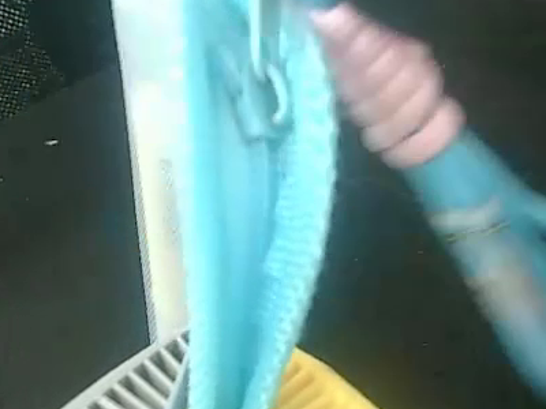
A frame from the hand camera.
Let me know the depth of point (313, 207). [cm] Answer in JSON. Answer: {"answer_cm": 10.2}
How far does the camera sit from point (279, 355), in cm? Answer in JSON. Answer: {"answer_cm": 10.2}
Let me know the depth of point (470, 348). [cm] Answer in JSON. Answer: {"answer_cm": 27.1}
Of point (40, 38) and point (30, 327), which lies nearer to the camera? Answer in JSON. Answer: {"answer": "point (30, 327)"}
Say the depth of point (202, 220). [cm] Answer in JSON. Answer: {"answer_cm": 10.1}
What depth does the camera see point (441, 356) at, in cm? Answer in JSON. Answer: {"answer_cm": 27.2}
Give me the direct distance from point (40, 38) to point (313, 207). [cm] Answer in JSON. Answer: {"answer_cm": 45.1}
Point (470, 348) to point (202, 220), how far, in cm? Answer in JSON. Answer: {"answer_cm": 20.5}
